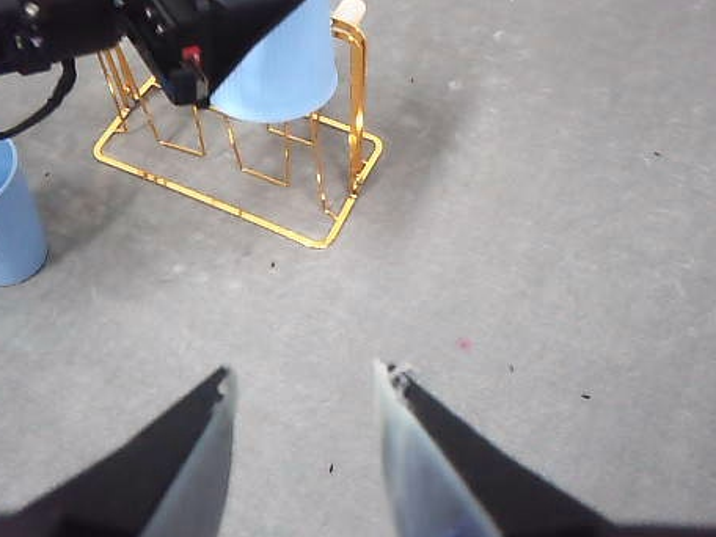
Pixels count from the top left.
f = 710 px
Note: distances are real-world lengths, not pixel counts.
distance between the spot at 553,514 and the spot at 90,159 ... 580 millimetres
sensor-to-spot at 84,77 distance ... 638 millimetres
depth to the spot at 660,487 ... 477 millimetres
